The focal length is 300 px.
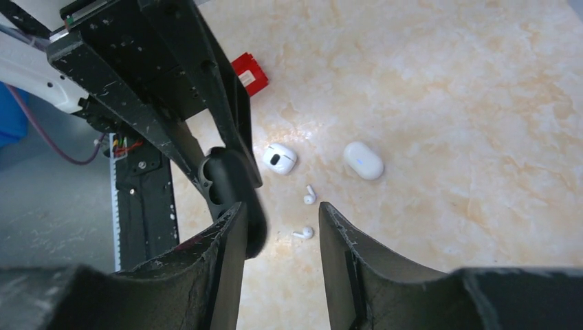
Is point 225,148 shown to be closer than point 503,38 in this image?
Yes

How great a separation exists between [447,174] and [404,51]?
0.22m

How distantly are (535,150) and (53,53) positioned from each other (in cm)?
52.9

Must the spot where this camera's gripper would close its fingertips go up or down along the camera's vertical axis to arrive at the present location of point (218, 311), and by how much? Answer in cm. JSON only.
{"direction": "down", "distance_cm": 1.9}

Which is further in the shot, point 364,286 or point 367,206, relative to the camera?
point 367,206

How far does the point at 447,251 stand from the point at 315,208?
0.20 metres

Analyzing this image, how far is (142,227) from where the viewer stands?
532 millimetres

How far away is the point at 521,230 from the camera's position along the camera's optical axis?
391 mm

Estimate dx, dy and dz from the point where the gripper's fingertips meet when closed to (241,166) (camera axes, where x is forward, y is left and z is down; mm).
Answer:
(32, 26, -21)

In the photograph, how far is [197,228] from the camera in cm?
51.1

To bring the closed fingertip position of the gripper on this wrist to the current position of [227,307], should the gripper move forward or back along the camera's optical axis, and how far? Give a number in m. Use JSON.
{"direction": "back", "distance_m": 0.055}

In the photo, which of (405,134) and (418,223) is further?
(405,134)

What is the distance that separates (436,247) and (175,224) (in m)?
0.42

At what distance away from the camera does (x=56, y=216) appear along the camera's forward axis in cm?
59.1

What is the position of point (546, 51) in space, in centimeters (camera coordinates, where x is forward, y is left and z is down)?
(43.9, -38.0, -17.2)

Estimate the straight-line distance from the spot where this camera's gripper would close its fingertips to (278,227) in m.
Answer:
0.34

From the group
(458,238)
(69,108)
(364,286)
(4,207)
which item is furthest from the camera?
(4,207)

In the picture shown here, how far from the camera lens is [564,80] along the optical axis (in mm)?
423

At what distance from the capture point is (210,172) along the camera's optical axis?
6.98 inches

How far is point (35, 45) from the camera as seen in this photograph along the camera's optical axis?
1.332ft

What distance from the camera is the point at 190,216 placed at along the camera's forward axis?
0.52 m

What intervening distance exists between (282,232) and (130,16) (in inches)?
14.81

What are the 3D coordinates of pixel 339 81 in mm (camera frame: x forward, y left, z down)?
(513, -82, -148)

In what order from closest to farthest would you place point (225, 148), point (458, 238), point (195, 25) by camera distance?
point (195, 25) → point (225, 148) → point (458, 238)

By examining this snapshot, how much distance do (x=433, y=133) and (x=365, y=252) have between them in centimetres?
42.3

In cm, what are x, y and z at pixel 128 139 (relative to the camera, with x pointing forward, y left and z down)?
(58.2, 32.2, -5.5)

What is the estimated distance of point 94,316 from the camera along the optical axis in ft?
0.11
